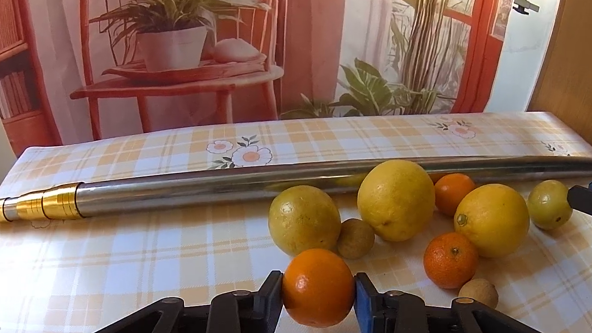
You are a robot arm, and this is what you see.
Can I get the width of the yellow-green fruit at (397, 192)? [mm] 54 mm
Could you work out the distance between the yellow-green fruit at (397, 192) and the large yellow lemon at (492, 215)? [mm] 69 mm
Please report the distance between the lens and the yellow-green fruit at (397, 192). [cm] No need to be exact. 20 cm
